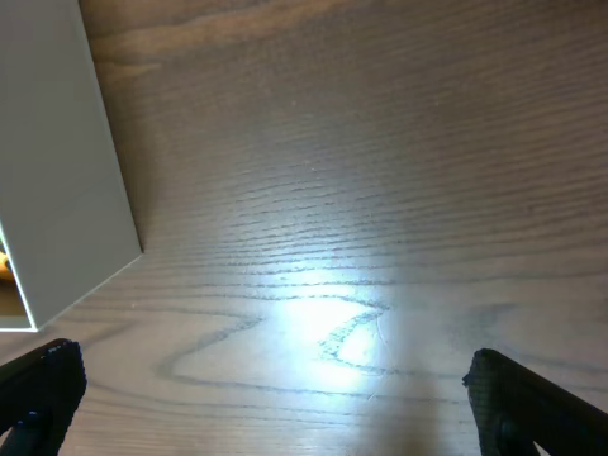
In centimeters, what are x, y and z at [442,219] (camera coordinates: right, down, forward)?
(8.1, -0.5, 24.9)

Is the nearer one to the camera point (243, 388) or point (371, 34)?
point (371, 34)

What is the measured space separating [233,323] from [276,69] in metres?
0.18

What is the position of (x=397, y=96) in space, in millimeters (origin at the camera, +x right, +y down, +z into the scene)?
(51, -73, 232)

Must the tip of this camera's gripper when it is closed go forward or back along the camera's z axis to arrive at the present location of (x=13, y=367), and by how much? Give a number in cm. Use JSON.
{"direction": "back", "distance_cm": 2.1}

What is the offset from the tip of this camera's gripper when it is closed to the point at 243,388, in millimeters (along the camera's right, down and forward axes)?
(-40, 92, 226)

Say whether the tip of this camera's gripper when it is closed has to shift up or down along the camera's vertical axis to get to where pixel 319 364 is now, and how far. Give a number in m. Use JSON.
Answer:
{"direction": "down", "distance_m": 0.064}

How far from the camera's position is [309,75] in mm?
236

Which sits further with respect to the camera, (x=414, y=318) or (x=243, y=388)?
(x=243, y=388)

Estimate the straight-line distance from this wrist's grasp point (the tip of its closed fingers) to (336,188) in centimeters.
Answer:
17.3

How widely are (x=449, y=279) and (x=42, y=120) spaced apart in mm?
256

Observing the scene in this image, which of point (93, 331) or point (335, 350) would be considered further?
point (93, 331)

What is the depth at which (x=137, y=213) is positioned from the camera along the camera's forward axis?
0.29m

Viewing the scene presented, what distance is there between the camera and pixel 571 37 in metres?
0.21

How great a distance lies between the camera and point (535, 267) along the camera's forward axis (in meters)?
0.25

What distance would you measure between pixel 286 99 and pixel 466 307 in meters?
0.17

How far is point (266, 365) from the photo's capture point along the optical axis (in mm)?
309

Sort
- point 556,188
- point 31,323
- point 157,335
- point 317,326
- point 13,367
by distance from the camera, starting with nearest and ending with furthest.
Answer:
1. point 13,367
2. point 31,323
3. point 556,188
4. point 317,326
5. point 157,335

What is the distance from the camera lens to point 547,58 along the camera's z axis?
0.701 feet

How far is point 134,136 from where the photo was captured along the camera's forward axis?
0.27m

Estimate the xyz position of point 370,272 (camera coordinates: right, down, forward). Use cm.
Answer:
(4.2, 2.9, 26.9)

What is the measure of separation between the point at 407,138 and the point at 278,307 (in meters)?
0.14

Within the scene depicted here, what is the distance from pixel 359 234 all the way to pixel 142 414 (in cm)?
25.6

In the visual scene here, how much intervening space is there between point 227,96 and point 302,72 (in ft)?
0.16

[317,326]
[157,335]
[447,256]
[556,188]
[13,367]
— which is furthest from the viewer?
[157,335]

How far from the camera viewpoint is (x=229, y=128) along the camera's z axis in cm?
25.4

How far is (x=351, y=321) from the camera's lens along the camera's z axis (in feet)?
0.93
